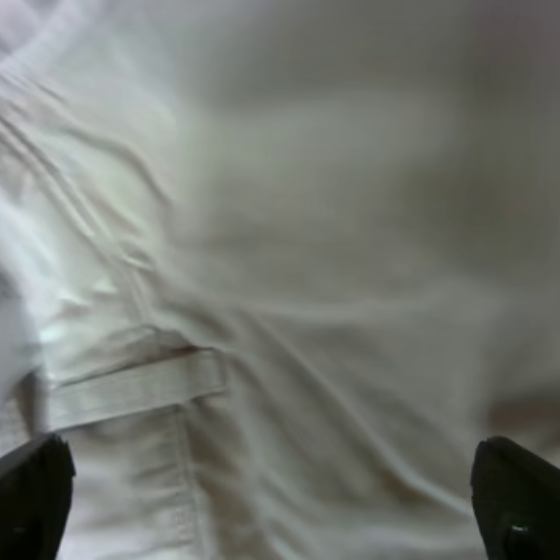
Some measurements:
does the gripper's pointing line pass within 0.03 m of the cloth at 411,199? Nope.
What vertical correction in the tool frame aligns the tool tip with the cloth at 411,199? Up by 0.029 m.
